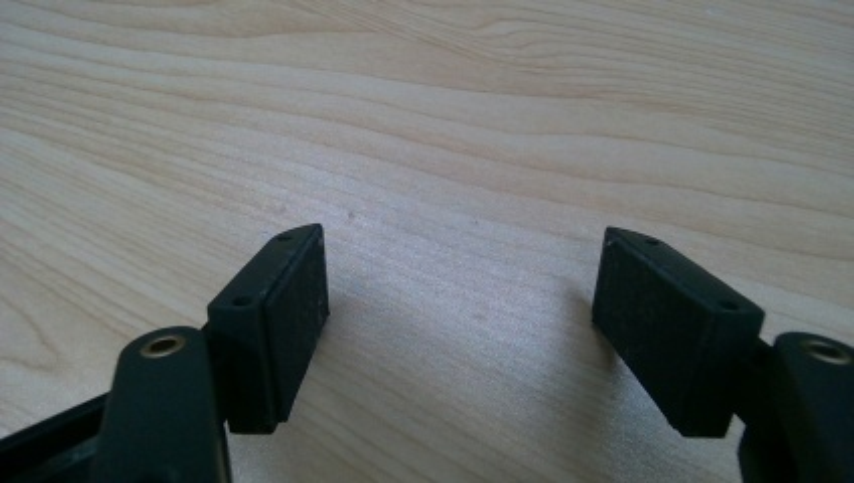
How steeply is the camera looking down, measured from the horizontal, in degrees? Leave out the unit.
62
